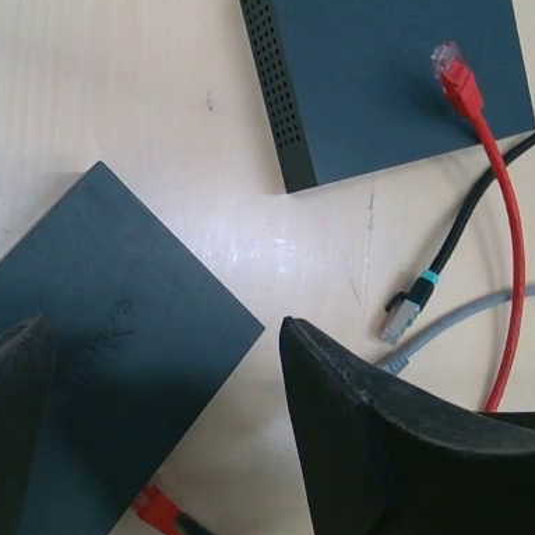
What is the remaining forward travel for the fingers to reach the dark flat switch at (95, 352)?
Around 2.3 cm.
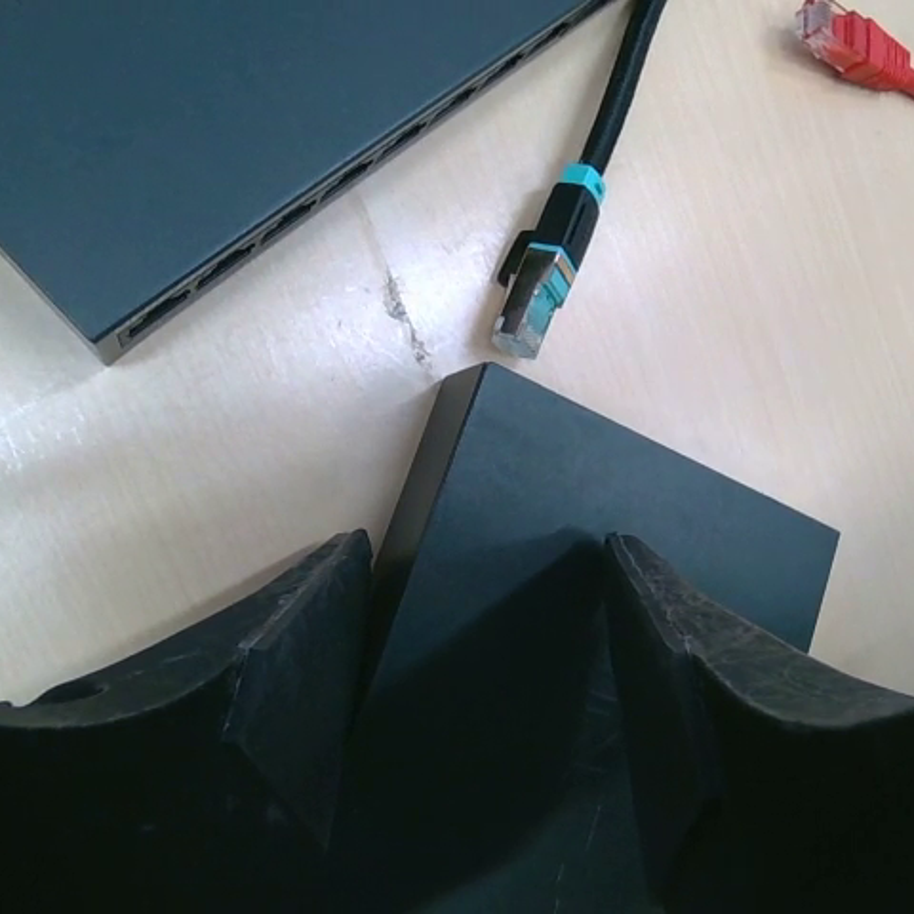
What is the remaining forward travel for the fingers to reach the black teal-banded plug at (545, 286)?
Around 4.8 cm.
